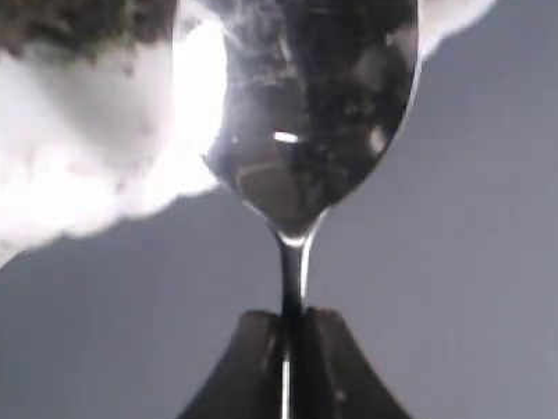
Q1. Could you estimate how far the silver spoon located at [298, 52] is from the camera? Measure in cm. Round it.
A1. 11 centimeters.

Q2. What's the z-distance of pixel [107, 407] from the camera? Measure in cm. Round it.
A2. 52 centimeters.

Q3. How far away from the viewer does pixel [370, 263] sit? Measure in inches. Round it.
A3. 22 inches.

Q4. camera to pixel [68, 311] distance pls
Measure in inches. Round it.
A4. 20 inches.

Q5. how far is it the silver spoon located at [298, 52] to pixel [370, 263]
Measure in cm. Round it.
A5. 47 centimeters.

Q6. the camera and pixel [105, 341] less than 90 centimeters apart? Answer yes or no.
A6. Yes.

